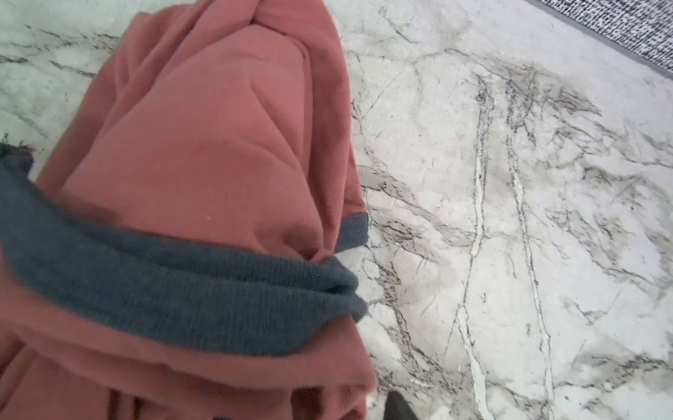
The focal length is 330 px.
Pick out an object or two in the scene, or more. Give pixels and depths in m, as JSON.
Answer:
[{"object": "cloth", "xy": [197, 153], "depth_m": 0.098}]

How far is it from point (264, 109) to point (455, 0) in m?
0.21

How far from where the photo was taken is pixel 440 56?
0.24 m

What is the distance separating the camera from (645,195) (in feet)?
0.87

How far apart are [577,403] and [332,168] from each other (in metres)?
0.20

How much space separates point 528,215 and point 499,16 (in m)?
0.15

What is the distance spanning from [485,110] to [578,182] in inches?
3.31

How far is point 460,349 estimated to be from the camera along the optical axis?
19.3 cm

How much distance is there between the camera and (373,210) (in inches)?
7.79

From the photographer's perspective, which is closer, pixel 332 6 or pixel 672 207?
pixel 332 6

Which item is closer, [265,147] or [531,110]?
[265,147]

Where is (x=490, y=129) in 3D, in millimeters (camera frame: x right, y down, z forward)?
(106, -52, 238)

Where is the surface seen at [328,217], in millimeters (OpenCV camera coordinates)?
(-4, 4, 143)

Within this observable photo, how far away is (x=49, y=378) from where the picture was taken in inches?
3.23

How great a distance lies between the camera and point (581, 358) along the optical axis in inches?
8.45

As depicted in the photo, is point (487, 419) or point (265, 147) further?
point (487, 419)

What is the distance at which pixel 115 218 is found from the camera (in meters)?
0.09

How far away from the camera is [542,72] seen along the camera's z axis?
0.872ft
